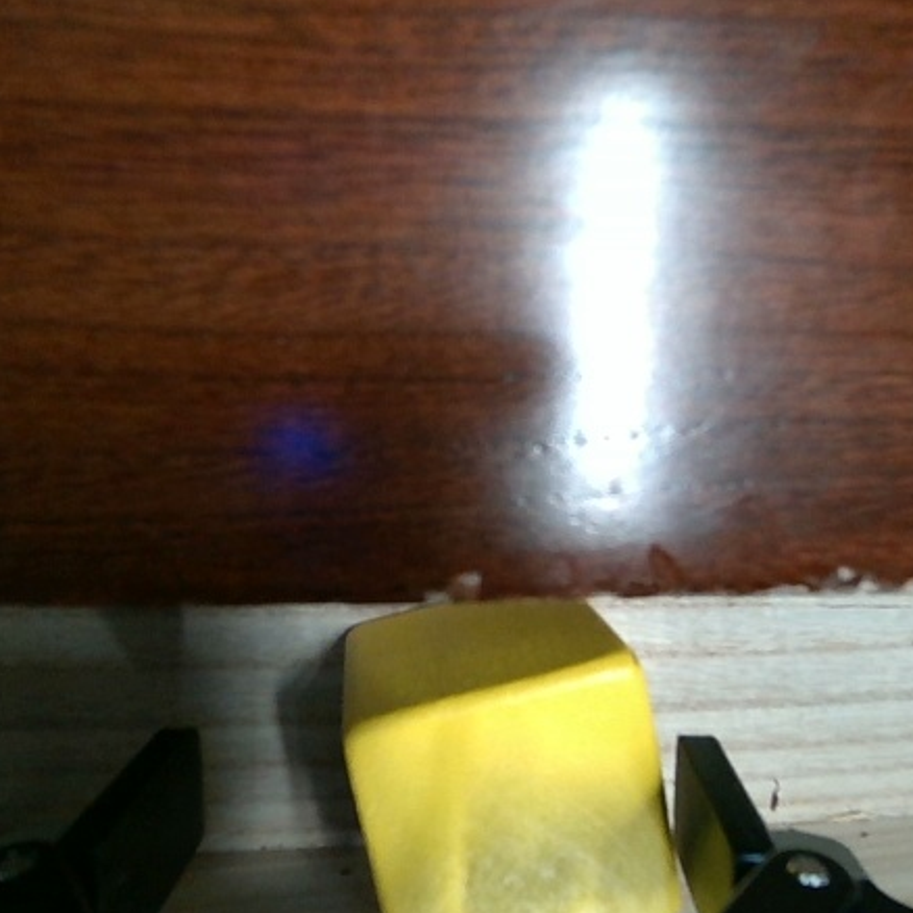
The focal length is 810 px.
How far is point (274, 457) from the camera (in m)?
0.077
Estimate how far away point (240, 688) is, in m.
0.167
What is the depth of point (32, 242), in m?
0.072
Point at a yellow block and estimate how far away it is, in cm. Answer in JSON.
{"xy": [501, 734], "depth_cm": 12.2}
